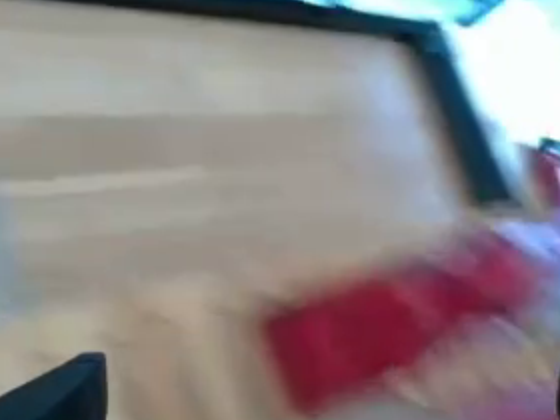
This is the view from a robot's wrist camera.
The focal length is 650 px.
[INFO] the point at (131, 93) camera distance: 0.53 m
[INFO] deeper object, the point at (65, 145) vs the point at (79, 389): the point at (65, 145)
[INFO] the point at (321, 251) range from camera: 0.59 m
